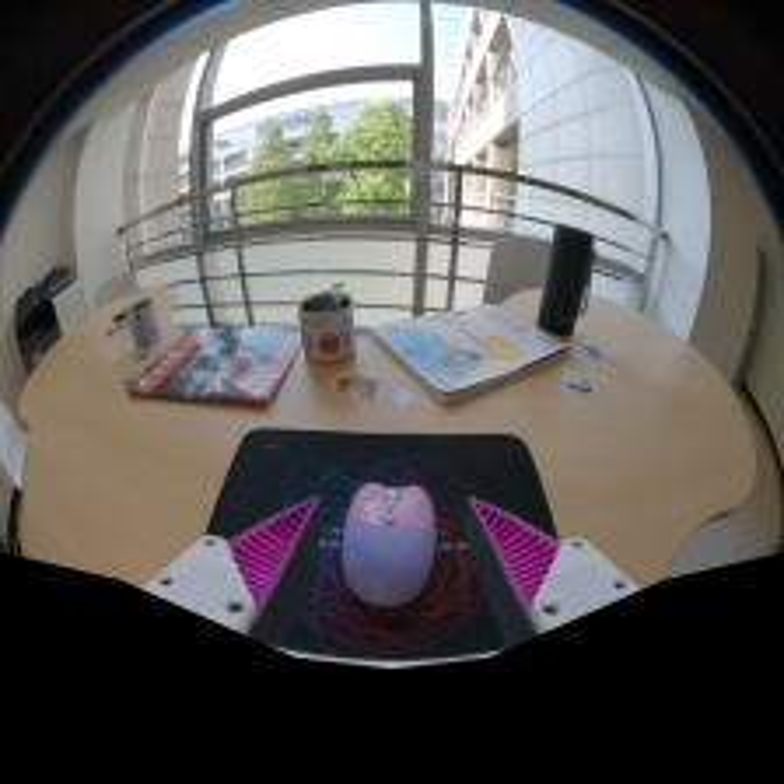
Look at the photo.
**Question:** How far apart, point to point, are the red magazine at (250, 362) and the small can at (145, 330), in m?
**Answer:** 0.305

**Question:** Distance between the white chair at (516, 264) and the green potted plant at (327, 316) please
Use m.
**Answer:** 1.033

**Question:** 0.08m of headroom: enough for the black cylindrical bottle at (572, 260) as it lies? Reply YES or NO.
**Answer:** NO.

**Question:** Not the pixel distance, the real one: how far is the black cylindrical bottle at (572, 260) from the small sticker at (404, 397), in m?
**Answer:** 0.389

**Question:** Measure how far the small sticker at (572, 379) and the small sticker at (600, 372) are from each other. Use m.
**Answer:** 0.080

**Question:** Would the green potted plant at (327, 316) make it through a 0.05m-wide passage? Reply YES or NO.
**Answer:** NO.

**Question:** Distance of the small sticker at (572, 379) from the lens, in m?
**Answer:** 0.405

